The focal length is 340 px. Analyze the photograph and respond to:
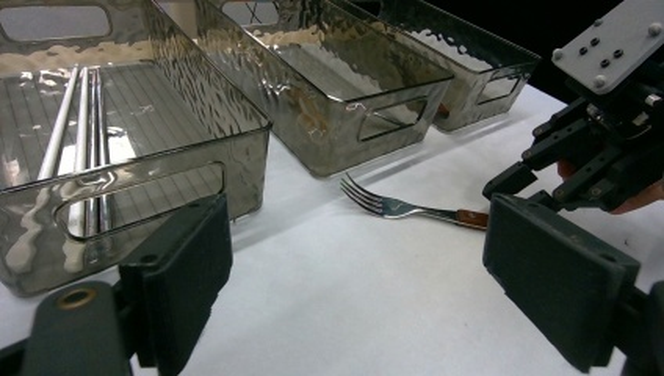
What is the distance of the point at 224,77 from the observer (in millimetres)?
244

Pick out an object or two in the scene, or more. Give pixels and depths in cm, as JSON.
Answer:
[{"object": "fork", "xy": [392, 207], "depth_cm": 28.4}]

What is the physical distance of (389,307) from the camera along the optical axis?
0.22 metres

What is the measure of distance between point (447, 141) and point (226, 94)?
0.25m

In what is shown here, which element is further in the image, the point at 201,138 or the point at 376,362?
the point at 201,138

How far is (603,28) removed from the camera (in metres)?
0.21

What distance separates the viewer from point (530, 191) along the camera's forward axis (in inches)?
13.55

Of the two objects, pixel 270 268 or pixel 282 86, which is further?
pixel 282 86

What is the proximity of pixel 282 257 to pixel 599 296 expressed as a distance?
0.19 meters

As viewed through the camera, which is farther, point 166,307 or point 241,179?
point 241,179

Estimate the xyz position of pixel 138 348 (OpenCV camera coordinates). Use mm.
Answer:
(-38, 31, 66)

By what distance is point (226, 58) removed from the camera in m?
0.36

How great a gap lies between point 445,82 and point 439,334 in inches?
8.61

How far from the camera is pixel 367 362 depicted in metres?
0.19

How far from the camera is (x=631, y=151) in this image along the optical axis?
0.714 feet

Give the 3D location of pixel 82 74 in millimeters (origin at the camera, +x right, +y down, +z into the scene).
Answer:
(-252, -115, 340)

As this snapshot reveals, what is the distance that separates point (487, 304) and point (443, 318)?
3.8cm

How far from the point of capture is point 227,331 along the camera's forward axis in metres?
0.19
